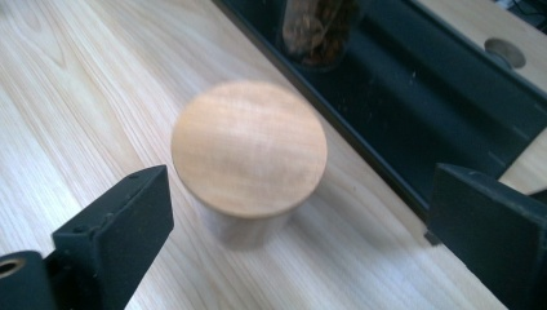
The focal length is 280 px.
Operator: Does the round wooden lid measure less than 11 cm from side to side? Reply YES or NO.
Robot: YES
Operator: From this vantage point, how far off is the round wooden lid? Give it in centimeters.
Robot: ~12.1 cm
